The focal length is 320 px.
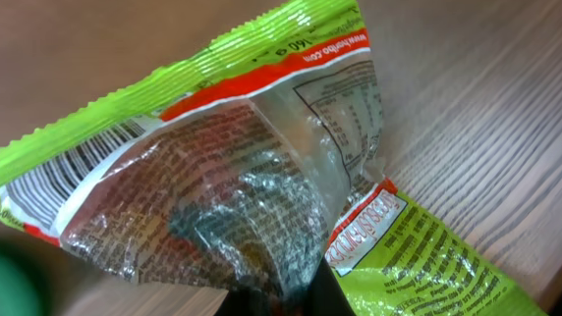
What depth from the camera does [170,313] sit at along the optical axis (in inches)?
9.10

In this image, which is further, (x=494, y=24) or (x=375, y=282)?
(x=494, y=24)

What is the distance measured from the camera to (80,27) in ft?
0.70

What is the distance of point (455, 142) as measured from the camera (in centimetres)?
27.9

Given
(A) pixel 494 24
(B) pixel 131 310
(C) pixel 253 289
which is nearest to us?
(C) pixel 253 289

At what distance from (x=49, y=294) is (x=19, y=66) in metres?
0.15

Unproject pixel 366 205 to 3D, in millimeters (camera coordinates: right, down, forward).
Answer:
(68, 38, 253)

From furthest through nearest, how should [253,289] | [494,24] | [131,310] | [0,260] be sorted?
[494,24], [131,310], [0,260], [253,289]

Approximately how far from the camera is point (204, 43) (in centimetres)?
23.0

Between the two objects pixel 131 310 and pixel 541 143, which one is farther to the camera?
pixel 541 143

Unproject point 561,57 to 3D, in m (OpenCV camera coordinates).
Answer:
(0.277, -0.099, 0.303)

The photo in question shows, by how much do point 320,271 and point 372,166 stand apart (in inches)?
7.66

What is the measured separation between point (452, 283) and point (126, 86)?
30.1 centimetres

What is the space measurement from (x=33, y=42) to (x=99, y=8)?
0.05 m

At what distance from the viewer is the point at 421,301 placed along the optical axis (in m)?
0.26

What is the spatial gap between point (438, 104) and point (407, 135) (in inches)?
1.65

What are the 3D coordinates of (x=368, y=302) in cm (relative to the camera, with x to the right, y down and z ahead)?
(6.9, 11.4, 24.9)

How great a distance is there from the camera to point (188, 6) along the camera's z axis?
0.23m

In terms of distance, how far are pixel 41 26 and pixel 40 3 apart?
1.5 centimetres

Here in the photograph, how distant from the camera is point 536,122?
0.30 meters

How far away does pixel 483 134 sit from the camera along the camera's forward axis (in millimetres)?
285

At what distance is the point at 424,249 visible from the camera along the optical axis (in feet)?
0.87

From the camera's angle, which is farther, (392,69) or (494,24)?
(494,24)
